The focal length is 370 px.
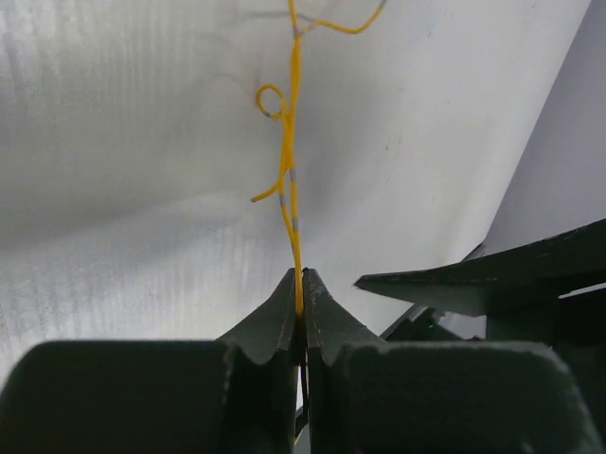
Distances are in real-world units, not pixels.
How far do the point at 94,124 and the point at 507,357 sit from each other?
106 mm

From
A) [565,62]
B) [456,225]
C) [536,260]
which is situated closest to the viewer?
[536,260]

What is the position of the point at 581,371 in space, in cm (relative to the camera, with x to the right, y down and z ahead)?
(11.6, 5.6, 15.1)

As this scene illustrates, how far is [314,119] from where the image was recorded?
16.1 centimetres

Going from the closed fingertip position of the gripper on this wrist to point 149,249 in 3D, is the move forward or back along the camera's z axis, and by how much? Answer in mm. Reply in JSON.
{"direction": "back", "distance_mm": 20}

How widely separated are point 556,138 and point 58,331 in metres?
0.760

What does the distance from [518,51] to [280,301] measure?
363 millimetres

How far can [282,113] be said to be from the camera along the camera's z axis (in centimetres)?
14.5

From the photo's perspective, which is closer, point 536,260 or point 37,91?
point 37,91

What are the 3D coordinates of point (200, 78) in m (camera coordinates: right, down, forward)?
(-0.031, -0.048, 0.114)

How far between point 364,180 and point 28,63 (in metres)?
0.165

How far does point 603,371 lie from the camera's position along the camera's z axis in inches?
5.78

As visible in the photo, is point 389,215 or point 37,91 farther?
point 389,215

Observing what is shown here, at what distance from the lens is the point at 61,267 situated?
0.358ft

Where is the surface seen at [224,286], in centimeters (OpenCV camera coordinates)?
(-3.5, 2.3, 16.9)

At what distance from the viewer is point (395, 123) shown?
21.3 cm

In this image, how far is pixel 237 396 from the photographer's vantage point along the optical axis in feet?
0.116

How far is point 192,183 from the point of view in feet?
0.425

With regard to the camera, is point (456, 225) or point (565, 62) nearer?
point (456, 225)

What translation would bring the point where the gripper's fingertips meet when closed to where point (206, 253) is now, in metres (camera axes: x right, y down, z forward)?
(-0.037, -0.009, 0.001)

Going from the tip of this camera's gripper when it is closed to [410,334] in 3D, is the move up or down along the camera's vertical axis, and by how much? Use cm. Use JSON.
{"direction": "down", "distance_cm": 11.3}

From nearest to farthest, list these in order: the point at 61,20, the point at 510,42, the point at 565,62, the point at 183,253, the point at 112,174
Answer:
1. the point at 61,20
2. the point at 112,174
3. the point at 183,253
4. the point at 510,42
5. the point at 565,62

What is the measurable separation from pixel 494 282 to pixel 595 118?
2.026ft

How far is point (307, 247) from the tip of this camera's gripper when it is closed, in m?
0.056

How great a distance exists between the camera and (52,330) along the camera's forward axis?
0.116 meters

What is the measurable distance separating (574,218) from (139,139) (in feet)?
2.506

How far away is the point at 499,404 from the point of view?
30 mm
